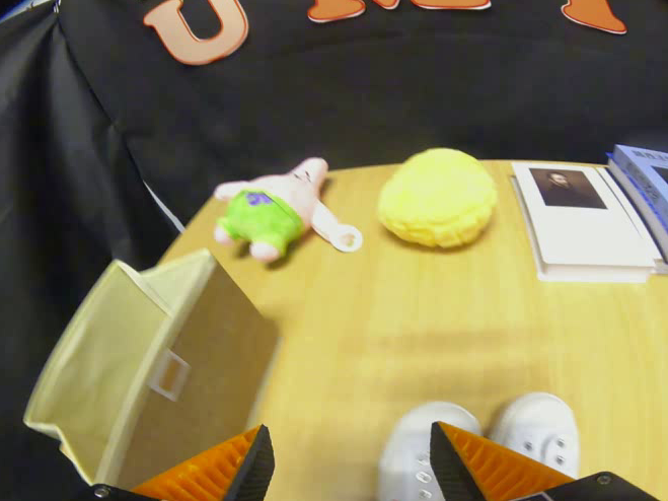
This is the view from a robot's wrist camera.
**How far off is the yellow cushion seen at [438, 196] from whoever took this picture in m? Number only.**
0.398

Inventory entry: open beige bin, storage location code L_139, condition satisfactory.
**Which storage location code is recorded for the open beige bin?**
L_139

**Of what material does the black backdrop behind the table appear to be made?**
The black backdrop appears to be made of fabric.

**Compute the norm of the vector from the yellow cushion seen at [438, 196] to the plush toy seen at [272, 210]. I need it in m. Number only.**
0.236

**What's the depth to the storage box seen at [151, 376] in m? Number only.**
0.199

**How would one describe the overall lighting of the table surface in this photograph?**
Bright

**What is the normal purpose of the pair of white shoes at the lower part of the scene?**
Wearing on the feet

